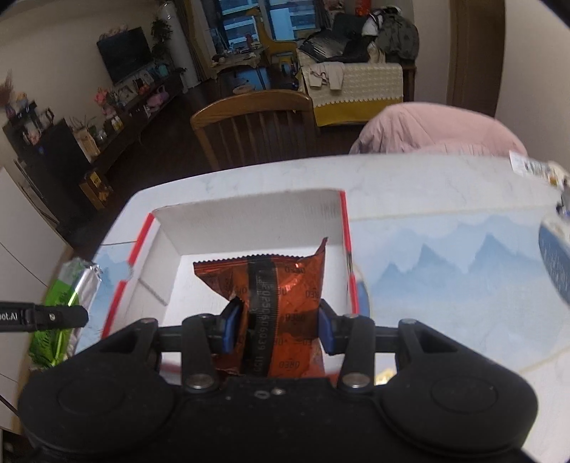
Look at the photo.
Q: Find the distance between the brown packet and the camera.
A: ~13 centimeters
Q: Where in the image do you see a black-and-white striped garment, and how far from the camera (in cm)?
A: No black-and-white striped garment in this image
